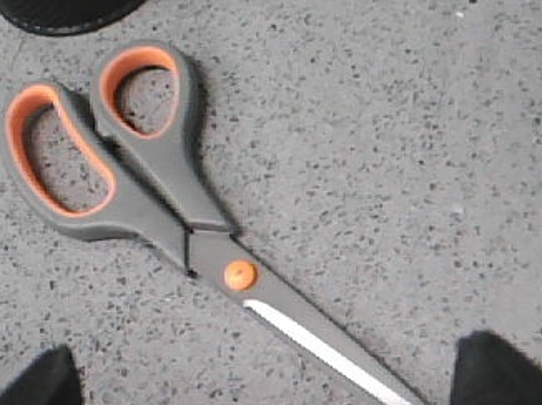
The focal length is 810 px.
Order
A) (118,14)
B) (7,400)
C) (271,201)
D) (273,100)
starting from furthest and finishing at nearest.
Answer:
(118,14) → (273,100) → (271,201) → (7,400)

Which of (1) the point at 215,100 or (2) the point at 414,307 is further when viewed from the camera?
(1) the point at 215,100

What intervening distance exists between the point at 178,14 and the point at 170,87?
0.126 feet

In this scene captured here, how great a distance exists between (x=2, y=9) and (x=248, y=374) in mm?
197

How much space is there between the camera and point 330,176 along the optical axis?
278mm

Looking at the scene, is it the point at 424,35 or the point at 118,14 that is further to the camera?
the point at 118,14

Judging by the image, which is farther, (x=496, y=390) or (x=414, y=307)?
(x=414, y=307)

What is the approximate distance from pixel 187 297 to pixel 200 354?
20mm

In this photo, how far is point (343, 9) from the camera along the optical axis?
1.036 ft

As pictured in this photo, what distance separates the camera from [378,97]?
291 millimetres

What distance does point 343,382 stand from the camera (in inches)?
9.43

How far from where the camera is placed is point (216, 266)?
26.2 centimetres

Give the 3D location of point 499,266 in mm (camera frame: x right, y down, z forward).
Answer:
(70, 19, 249)

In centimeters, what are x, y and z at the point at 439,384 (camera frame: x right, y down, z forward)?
(4.8, 5.2, 23.6)

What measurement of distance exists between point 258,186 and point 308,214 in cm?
2.2

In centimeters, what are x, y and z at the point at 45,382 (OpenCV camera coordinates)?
(-2.8, 2.2, 10.1)

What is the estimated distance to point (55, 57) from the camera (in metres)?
0.334

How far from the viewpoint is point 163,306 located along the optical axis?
0.266 m

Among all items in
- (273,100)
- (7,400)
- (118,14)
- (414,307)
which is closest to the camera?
(7,400)

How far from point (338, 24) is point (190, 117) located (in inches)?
2.75

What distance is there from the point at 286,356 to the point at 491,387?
0.154 meters

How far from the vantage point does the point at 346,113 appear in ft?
0.951

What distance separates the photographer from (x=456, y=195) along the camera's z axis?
0.265m
